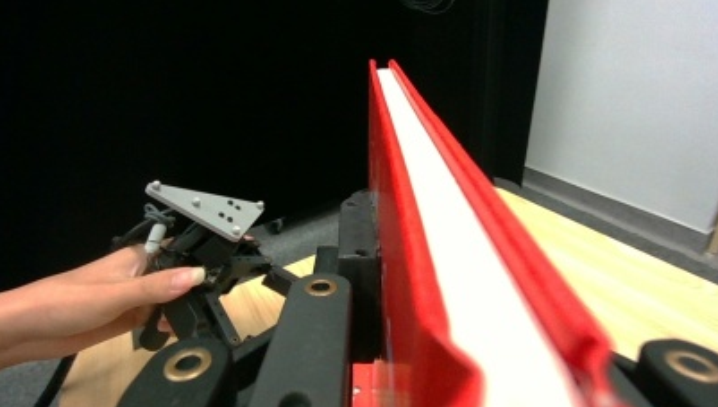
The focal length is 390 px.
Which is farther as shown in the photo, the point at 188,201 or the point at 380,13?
the point at 380,13

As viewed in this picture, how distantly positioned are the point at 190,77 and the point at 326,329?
3.954 ft

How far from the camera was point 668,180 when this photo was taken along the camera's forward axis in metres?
1.314

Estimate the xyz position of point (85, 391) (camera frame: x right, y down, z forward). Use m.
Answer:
(-0.255, 0.175, 0.360)

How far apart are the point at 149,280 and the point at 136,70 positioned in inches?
37.71

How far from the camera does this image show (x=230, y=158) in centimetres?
128.0

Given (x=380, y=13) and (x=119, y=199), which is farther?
(x=380, y=13)

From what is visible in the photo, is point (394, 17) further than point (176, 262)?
Yes

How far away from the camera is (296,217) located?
173.8 cm

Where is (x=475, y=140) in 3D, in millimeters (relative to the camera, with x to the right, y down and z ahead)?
(475, -256, 1578)

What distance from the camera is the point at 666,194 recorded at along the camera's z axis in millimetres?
1333

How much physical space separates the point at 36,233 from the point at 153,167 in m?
0.343

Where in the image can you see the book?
(448, 282)

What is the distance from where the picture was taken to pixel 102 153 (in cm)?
106.1

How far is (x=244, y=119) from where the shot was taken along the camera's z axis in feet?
4.095

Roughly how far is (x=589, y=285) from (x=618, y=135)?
49.97 inches

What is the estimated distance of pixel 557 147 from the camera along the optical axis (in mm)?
1645

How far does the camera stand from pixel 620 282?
40.6 cm
